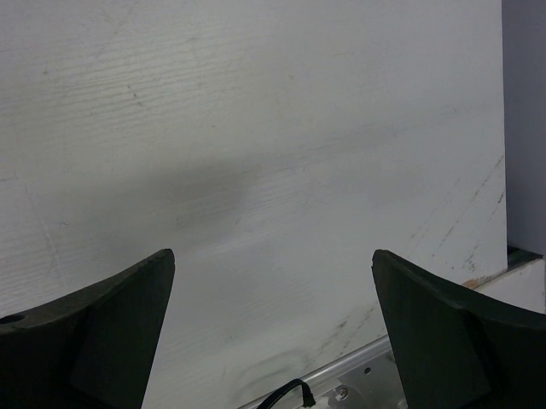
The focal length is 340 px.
The surface at [38, 56] or the surface at [385, 181]: which one is nearer the camera?
The surface at [38, 56]

The surface at [448, 319] is how far from the camera?
Approximately 0.085 meters

Estimate the camera's range to the surface at [225, 273].
Approximately 0.234 meters

please estimate depth for the surface at [28, 175]
Approximately 0.182 meters

